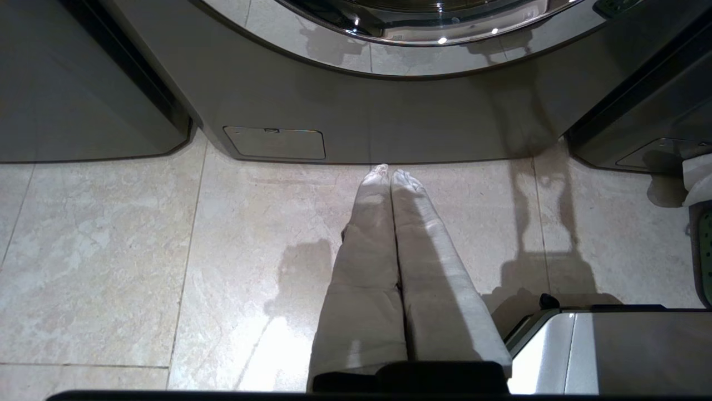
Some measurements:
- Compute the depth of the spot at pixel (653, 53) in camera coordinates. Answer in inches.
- About 17.5 inches
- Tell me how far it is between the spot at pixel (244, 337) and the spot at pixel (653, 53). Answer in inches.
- About 28.7 inches
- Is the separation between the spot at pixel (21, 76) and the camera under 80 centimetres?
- Yes
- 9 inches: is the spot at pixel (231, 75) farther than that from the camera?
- Yes
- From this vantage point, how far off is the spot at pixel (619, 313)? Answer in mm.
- About 405 millimetres
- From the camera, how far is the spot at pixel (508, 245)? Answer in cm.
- About 69.3 centimetres
